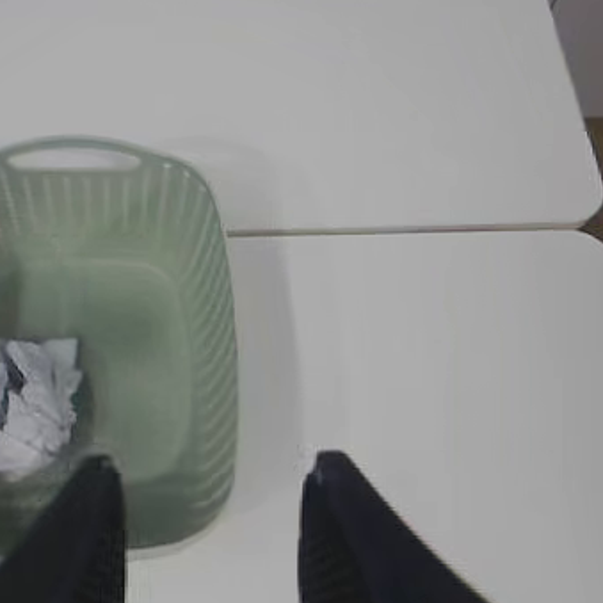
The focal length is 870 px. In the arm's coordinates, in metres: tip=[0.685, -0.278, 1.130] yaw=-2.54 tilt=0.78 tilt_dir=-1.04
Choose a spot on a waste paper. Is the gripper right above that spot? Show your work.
Waste paper: at (13, 404)
Going straight down, the gripper lands at: (146, 581)
Offset right in the picture ~ -0.069 m
Offset up in the picture ~ 0.082 m
Picture right, in the arm's axes = (cos(yaw), sin(yaw)) = (cos(-2.54), sin(-2.54)) = (-0.824, -0.566)
Picture up, in the arm's axes = (-sin(yaw), cos(yaw)) = (0.566, -0.824)
Move = offset right * picture right + offset up * picture up = -0.069 * (-0.824, -0.566) + 0.082 * (0.566, -0.824) = (0.103, -0.029) m
New position = tip + move = (0.685, -0.278) + (0.103, -0.029) = (0.788, -0.307) m
Length of the move = sqrt(0.103**2 + (-0.029)**2) = 0.107 m
Lined up (within 0.02 m)? 0.107 >= 0.02, so no
